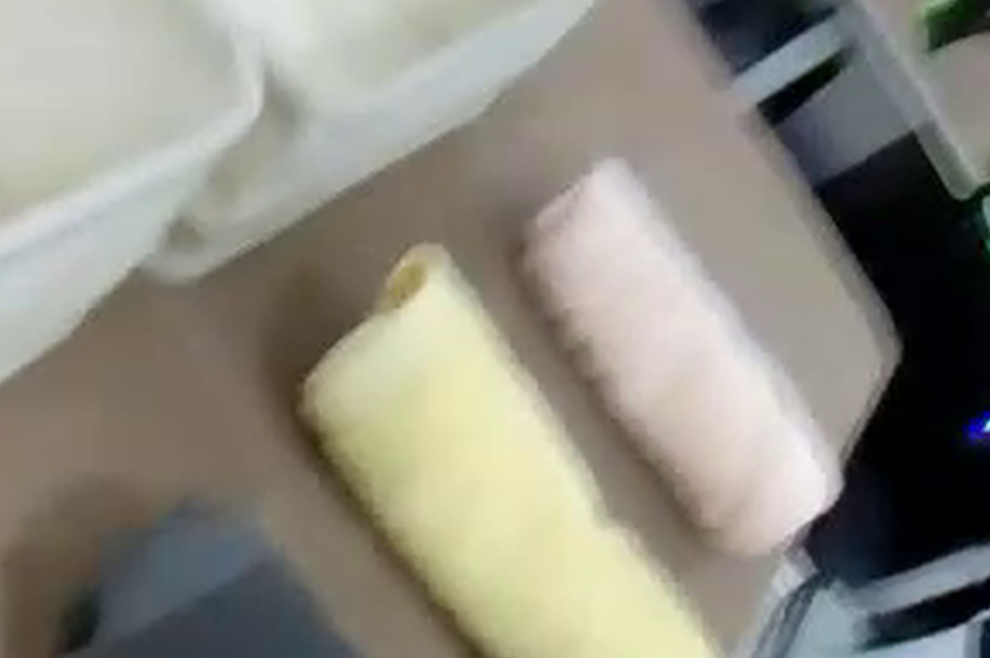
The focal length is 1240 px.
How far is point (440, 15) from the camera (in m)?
0.642
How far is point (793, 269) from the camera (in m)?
0.861
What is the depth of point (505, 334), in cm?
61.6
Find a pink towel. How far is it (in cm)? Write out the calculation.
Location: (700, 395)
Opposite edges: (554, 202), (801, 531)
Apparent size = √((801 - 554)² + (531 - 202)²) = 411 px
Real size ≈ 21.7 cm
Distance from the camera = focal length · real size / apparent size = 1240 · 21.7 / 411 = 65.5 cm
